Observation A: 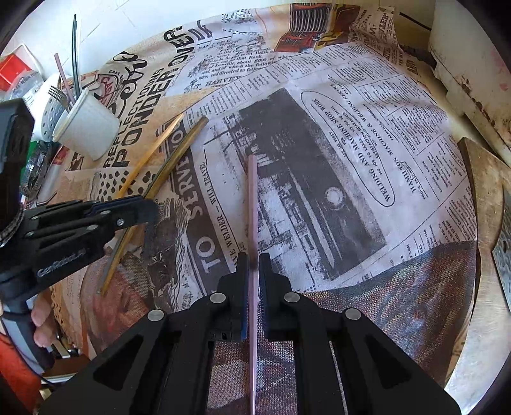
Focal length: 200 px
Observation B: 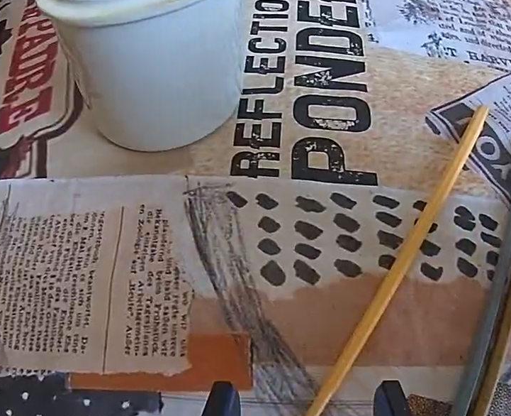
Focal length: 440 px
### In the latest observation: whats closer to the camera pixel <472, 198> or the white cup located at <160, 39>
Of pixel <472, 198> and the white cup located at <160, 39>, the one in front from the camera's view is the white cup located at <160, 39>.

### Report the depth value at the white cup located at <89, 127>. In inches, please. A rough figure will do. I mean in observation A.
Along the camera's viewing axis, the white cup located at <89, 127> is 7in out.

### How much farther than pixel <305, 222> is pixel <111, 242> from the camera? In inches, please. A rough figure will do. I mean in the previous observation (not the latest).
From the camera, pixel <111, 242> is more distant than pixel <305, 222> by 2in.

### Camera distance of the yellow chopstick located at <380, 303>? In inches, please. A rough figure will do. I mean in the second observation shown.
The camera depth at the yellow chopstick located at <380, 303> is 7in.

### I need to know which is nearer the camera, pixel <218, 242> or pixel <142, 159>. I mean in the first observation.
Comparing pixel <218, 242> with pixel <142, 159>, the nearer to the camera is pixel <218, 242>.

